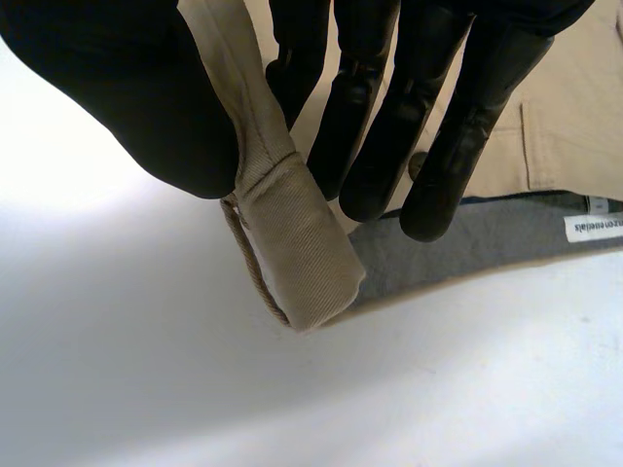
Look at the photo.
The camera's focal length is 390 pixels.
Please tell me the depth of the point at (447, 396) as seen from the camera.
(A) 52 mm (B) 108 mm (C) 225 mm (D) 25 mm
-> C
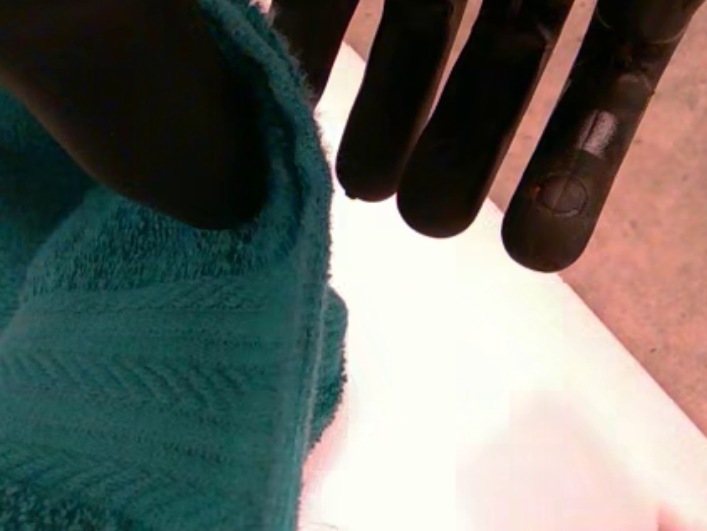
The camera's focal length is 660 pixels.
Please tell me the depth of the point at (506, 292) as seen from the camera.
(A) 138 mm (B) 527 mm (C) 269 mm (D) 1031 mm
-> B
